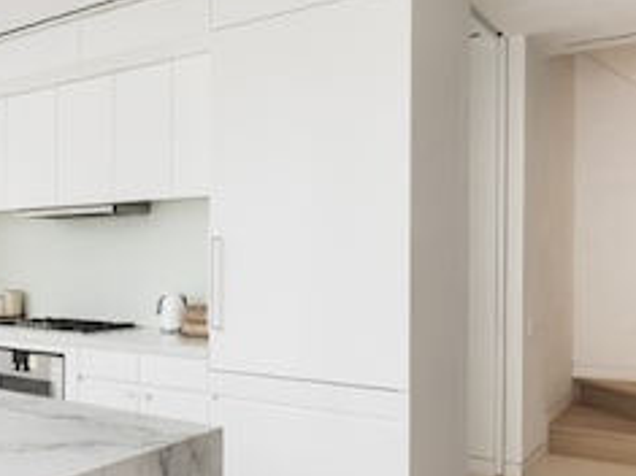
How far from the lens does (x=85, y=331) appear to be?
14.3 feet

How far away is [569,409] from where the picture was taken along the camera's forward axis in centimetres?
592

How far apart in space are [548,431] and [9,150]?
3943mm

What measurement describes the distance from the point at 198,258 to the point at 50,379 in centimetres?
113

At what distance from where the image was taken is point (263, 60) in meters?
3.40

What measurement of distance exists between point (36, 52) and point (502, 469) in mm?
3612

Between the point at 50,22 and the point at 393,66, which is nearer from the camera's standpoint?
the point at 393,66

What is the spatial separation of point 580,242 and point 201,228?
10.6 ft

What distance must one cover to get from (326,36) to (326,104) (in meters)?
0.28

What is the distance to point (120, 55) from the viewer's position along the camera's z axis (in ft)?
13.0

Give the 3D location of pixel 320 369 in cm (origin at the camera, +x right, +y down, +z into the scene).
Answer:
(-1, 55, 321)

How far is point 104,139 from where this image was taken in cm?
425

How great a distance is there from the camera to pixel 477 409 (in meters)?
4.77

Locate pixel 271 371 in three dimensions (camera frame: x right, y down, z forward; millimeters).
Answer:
(-216, 585, 3325)

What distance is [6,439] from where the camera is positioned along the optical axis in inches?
61.3

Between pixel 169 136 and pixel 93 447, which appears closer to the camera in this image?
pixel 93 447

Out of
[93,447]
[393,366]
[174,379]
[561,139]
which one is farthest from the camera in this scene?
[561,139]

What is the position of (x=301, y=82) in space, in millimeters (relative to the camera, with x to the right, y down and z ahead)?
(-94, -649, 3302)

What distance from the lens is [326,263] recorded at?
10.6 ft

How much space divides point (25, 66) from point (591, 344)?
4590 millimetres

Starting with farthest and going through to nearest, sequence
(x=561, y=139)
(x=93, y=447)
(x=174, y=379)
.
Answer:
(x=561, y=139)
(x=174, y=379)
(x=93, y=447)

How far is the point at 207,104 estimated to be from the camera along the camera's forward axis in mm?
3887

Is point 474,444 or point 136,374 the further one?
point 474,444
